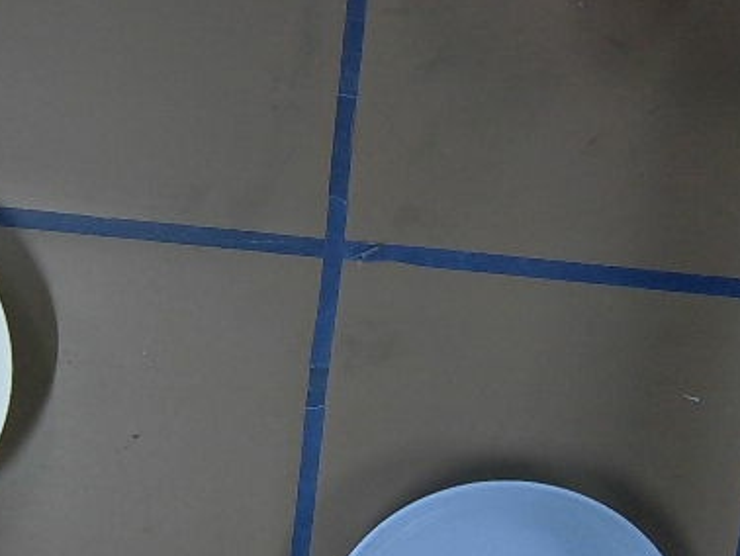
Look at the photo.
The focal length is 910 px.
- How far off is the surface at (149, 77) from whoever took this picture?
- 45.5 cm
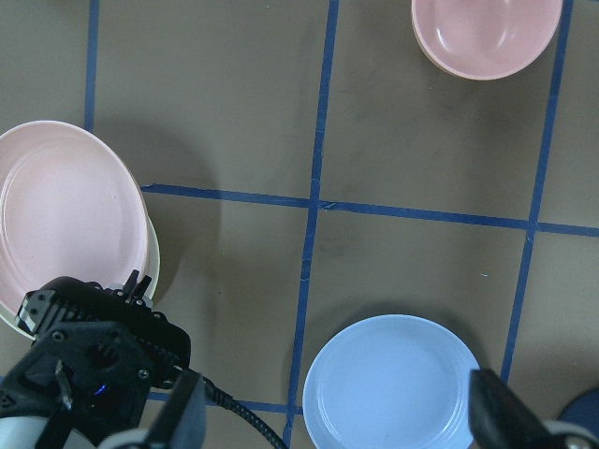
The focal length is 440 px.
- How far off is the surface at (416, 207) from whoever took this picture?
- 47.1 cm
